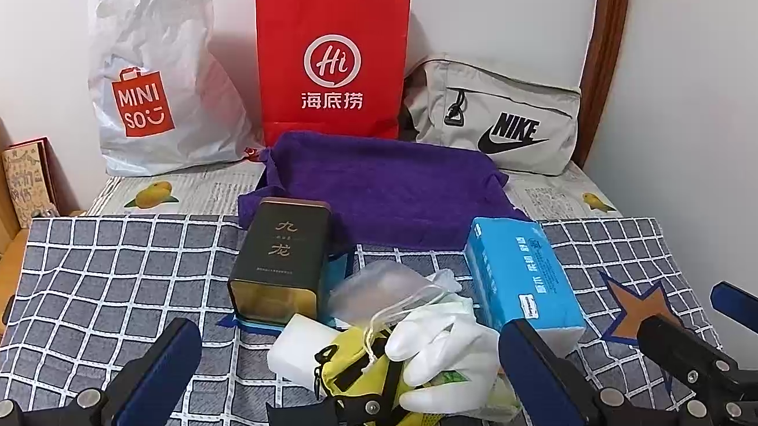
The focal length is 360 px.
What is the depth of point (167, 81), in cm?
40.2
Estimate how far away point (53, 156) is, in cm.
62.0
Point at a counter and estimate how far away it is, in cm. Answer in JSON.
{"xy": [126, 268], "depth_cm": 35.3}
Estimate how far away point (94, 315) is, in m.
0.300
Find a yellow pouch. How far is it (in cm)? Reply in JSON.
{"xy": [358, 373], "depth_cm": 24.7}
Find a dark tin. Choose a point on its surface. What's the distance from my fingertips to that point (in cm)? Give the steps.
Where the fingertips would meet: pixel (350, 312), depth ≈ 13.1 cm
Dark tin: pixel (281, 263), depth ≈ 30.5 cm
Forward = object depth - fingertip depth = 30.5 - 13.1 = 17.4 cm
Right of the fingertips ≈ -6.0 cm
Down from the fingertips ≈ 0.3 cm
Distance = sqrt(forward^2 + right^2 + down^2) = sqrt(17.4^2 + (-6.0)^2 + 0.3^2) = 18.4 cm
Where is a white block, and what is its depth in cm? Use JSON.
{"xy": [292, 344], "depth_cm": 27.4}
